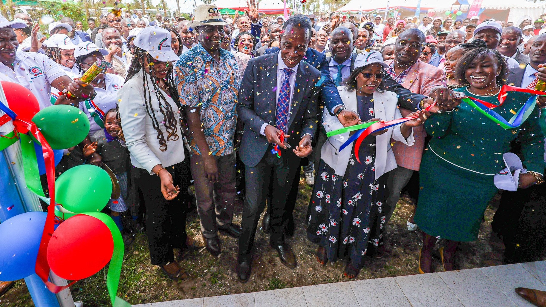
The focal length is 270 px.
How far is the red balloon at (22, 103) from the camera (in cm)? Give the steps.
Edge pixels: (0, 81), (33, 116)
Actual span ≈ 21.0 cm
Span in pixels = √((33 − 0)² + (116 − 81)²) = 48 px
Depth = focal length × actual span / span in pixels = 270 × 21.0 / 48 = 118.1 cm
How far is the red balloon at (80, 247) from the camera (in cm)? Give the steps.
Edge pixels: (47, 246), (113, 246)
Actual span ≈ 26.1 cm
Span in pixels = 113 − 47 = 66 px
Depth = focal length × actual span / span in pixels = 270 × 26.1 / 66 = 106.8 cm
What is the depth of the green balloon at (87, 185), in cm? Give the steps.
Edge pixels: (54, 188), (112, 187)
Actual span ≈ 26.2 cm
Span in pixels = √((112 − 54)² + (188 − 187)²) = 58 px
Depth = focal length × actual span / span in pixels = 270 × 26.2 / 58 = 122.0 cm
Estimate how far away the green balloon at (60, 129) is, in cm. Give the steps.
Edge pixels: (50, 106), (77, 144)
Actual span ≈ 21.1 cm
Span in pixels = √((77 − 50)² + (144 − 106)²) = 47 px
Depth = focal length × actual span / span in pixels = 270 × 21.1 / 47 = 121.2 cm
